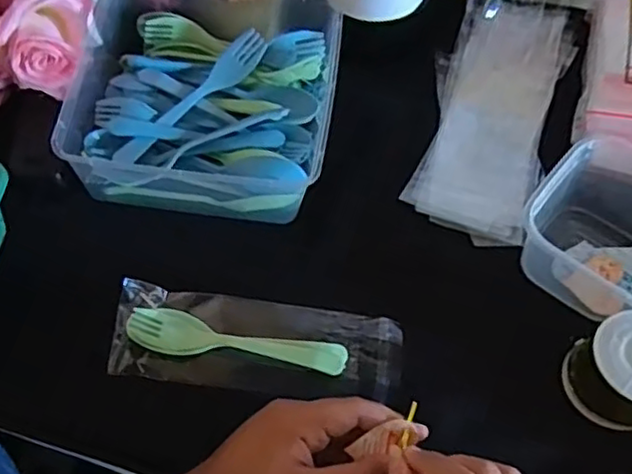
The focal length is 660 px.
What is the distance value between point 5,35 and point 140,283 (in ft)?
0.723

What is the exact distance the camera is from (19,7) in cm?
49.9

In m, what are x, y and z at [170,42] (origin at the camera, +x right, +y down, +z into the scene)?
(-0.132, -0.167, 0.591)

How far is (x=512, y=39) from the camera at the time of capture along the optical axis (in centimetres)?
63.0

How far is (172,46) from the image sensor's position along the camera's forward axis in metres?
0.593

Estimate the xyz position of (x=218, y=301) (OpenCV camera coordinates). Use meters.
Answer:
(-0.074, 0.048, 0.474)

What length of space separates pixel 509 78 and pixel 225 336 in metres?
0.340

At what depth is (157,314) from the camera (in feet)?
1.517

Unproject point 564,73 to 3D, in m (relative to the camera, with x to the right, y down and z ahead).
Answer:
(0.206, -0.134, 0.625)

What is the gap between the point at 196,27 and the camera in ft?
1.939

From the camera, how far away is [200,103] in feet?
1.777

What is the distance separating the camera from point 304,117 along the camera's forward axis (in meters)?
0.561

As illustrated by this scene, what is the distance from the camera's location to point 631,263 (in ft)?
1.769

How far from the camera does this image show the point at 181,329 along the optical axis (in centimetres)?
46.1
